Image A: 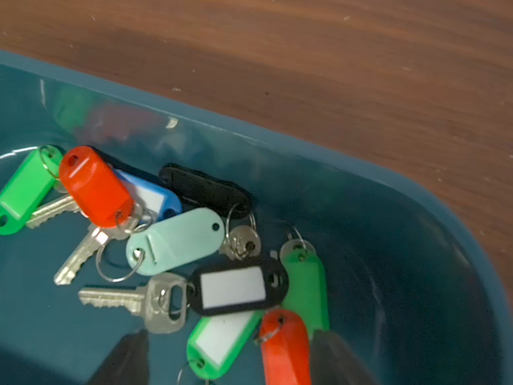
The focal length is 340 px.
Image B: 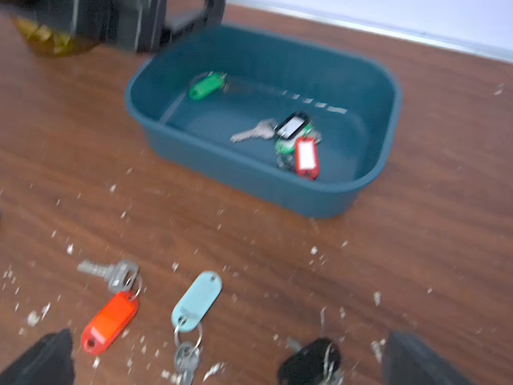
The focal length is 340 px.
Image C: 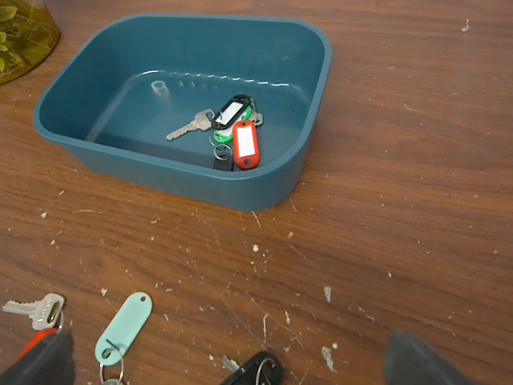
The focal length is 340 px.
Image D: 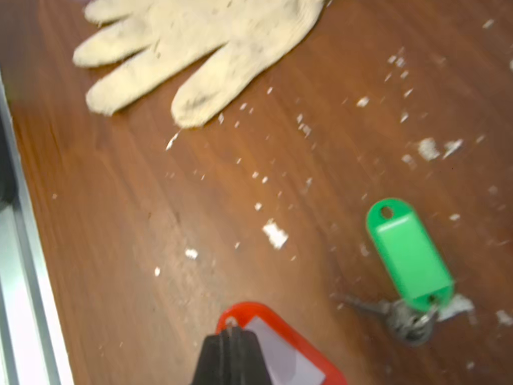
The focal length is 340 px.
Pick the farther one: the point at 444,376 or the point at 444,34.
the point at 444,34
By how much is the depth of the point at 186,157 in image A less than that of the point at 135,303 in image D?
3.8 cm
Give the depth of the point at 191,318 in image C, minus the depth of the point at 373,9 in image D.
3.8 cm
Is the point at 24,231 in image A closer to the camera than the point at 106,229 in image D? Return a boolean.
true
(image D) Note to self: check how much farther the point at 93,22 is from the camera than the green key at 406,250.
8.2 cm
